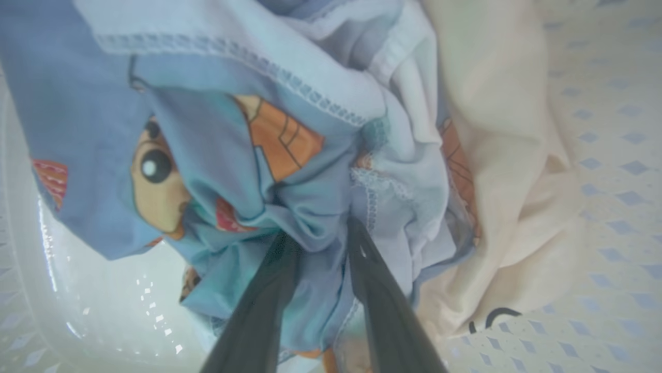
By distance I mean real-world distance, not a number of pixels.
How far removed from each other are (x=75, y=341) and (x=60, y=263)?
46 millimetres

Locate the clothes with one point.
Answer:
[258, 155]

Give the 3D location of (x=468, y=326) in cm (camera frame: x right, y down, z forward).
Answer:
(7.3, 7.7, 12.9)

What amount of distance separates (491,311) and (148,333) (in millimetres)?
184

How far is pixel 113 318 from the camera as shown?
132 mm

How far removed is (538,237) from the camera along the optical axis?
0.352 ft

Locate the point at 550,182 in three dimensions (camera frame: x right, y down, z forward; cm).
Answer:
(9.4, 0.1, 10.3)

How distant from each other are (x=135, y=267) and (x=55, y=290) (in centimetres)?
4.3

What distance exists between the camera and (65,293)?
125 mm

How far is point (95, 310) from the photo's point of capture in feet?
0.424

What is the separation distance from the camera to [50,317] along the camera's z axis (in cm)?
12.4

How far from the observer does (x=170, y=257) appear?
13.6 cm

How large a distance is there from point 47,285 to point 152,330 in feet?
0.189

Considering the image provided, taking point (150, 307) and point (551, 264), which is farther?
point (150, 307)

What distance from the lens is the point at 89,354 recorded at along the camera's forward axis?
12.9 cm

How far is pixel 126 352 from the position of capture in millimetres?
135
